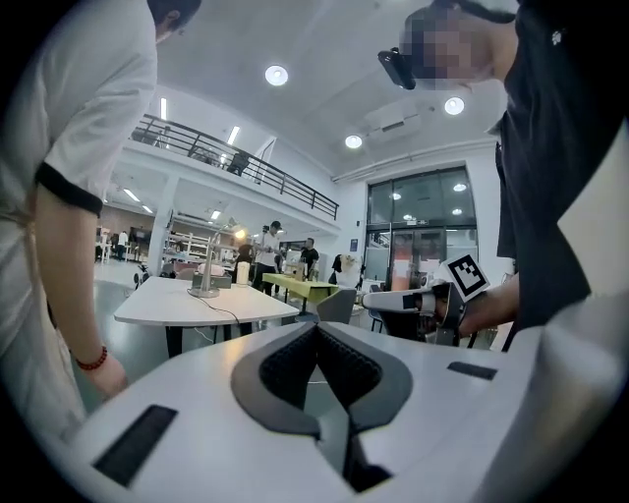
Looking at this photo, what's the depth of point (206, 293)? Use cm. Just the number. 59.8
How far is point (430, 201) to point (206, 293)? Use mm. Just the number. 5156
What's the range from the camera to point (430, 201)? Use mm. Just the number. 3563
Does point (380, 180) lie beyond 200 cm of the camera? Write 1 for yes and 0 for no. 1
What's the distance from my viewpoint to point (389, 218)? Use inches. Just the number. 173.0
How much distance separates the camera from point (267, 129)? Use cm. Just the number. 364.8
